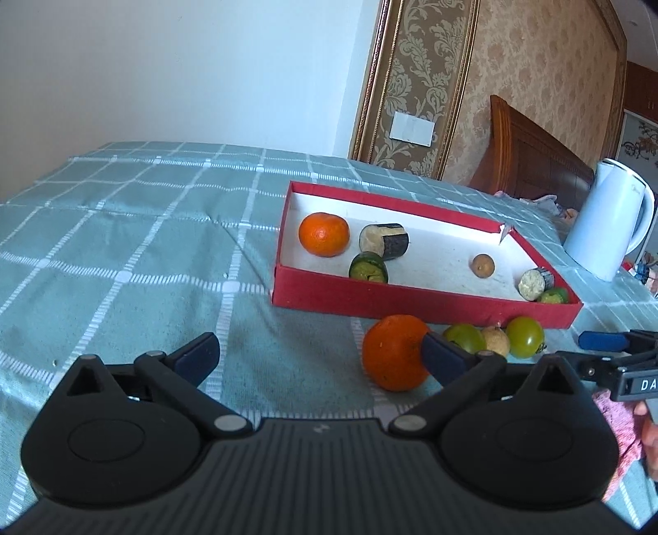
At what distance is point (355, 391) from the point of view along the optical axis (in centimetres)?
15.8

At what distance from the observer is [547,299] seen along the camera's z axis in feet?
0.818

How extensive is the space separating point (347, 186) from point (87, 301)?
40.6 cm

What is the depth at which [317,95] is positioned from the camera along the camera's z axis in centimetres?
81.6

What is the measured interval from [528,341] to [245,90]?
0.842 metres

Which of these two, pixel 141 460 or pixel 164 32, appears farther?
pixel 164 32

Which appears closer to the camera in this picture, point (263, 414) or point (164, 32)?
point (263, 414)

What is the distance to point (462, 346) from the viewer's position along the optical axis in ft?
0.560

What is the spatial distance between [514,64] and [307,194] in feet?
4.342

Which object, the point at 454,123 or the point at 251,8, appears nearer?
the point at 251,8

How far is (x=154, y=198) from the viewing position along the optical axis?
0.322m

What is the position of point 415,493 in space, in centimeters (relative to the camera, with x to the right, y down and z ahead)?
(1.6, 4.0, 3.9)

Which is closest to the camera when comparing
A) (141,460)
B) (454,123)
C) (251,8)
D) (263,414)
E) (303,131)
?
(141,460)

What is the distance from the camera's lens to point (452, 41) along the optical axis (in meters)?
0.763

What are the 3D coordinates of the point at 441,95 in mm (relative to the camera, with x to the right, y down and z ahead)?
(408, -552, 866)

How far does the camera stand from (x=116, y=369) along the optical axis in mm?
82

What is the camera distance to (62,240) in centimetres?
21.4

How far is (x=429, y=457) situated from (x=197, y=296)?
18.7cm

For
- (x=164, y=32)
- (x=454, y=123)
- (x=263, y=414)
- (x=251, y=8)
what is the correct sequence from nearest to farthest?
(x=263, y=414), (x=164, y=32), (x=251, y=8), (x=454, y=123)

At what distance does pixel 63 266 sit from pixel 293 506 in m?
0.259

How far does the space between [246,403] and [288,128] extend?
33.11 inches

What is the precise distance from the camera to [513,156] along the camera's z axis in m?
1.056

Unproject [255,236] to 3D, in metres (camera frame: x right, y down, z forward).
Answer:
(-0.062, -0.023, 0.289)
